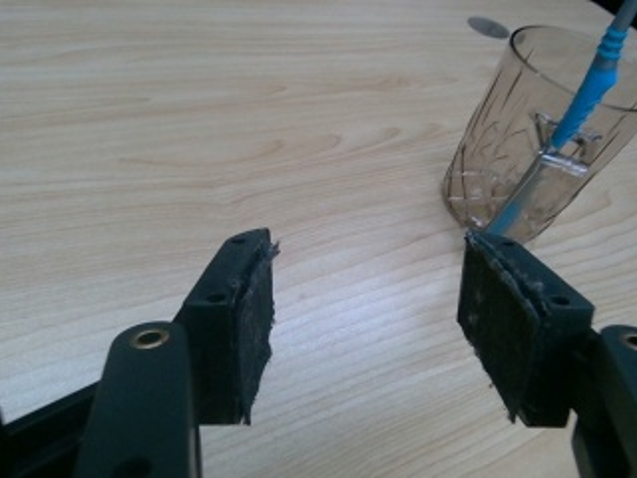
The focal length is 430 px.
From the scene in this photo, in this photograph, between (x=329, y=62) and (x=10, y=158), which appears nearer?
(x=10, y=158)

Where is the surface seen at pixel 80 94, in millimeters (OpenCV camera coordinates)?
(-154, -94, 280)

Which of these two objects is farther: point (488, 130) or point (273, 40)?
point (273, 40)

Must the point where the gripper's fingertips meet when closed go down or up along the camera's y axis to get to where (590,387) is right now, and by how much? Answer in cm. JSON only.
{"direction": "down", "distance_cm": 1.7}

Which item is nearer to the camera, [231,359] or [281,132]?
[231,359]

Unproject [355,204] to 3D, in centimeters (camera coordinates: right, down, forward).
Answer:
(2.3, -2.1, 26.2)

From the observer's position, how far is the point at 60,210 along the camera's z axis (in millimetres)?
221

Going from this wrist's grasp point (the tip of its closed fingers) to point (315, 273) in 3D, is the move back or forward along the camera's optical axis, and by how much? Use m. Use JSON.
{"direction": "forward", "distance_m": 0.112}

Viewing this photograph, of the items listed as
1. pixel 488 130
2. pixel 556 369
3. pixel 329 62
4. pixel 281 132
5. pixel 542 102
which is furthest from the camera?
pixel 329 62

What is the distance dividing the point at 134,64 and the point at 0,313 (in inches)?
7.98

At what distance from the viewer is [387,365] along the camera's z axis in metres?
0.199

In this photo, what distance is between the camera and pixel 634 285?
0.853 feet

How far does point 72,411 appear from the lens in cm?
6.4

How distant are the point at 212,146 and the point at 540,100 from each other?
185 mm

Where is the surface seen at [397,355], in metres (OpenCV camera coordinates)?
(0.037, 0.055, 0.204)

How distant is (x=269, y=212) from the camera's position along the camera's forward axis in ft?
0.806

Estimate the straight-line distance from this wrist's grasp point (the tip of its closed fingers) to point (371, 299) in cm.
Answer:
11.2

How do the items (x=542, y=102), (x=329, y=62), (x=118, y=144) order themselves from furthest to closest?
1. (x=329, y=62)
2. (x=118, y=144)
3. (x=542, y=102)

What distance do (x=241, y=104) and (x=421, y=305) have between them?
186 millimetres

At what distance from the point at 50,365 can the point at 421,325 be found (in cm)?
16.5

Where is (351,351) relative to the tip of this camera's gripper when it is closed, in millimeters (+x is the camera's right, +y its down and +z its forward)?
(3, 46, 88)

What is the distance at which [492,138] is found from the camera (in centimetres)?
22.4

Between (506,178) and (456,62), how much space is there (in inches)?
8.98

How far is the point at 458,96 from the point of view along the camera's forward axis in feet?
1.196

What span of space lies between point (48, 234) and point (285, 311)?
0.122 meters

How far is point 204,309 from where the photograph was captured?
7.3cm

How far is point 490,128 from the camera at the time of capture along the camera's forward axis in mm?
224
